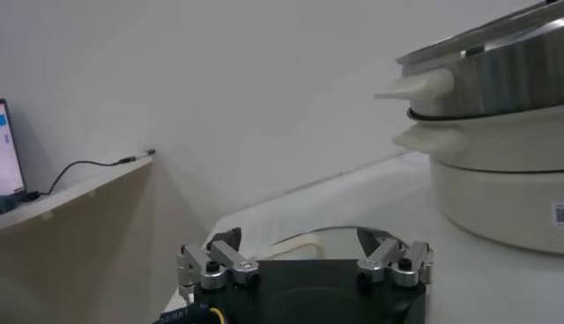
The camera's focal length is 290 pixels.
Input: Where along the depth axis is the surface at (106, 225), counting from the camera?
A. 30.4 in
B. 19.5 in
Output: A
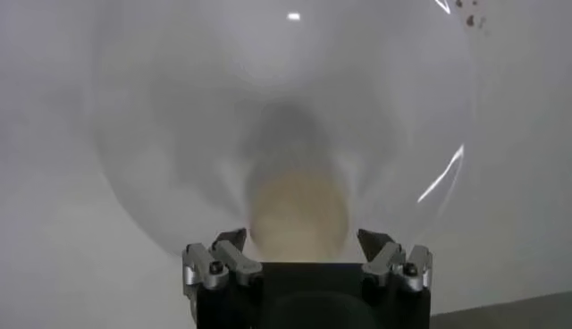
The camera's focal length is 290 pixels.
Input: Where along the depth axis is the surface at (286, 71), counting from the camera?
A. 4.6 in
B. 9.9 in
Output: B
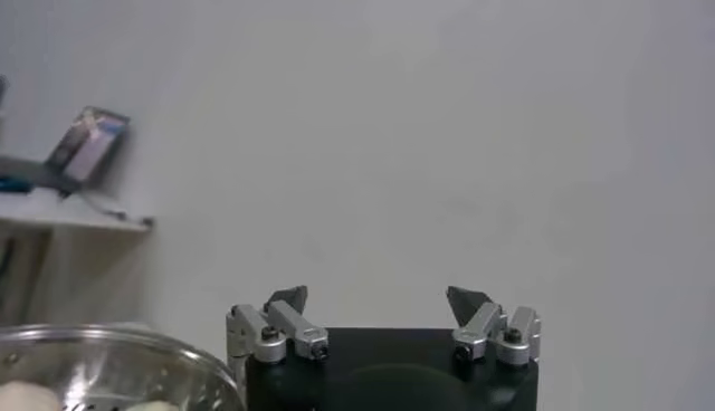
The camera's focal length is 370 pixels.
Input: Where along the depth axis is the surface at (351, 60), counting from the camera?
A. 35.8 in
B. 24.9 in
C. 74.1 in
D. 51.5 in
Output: B
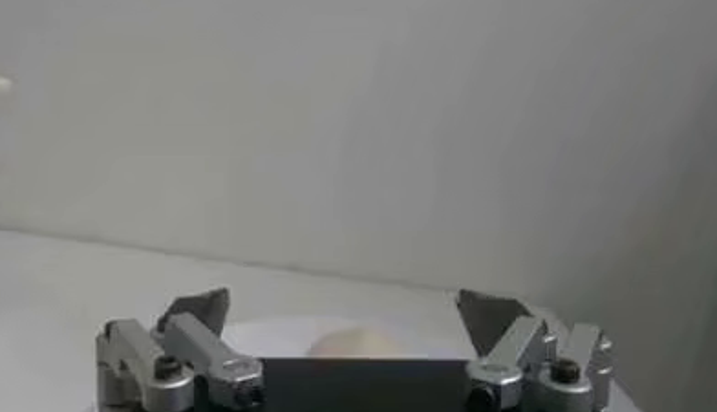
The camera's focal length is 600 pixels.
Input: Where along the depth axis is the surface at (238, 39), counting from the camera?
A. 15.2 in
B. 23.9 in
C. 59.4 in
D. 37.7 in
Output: B
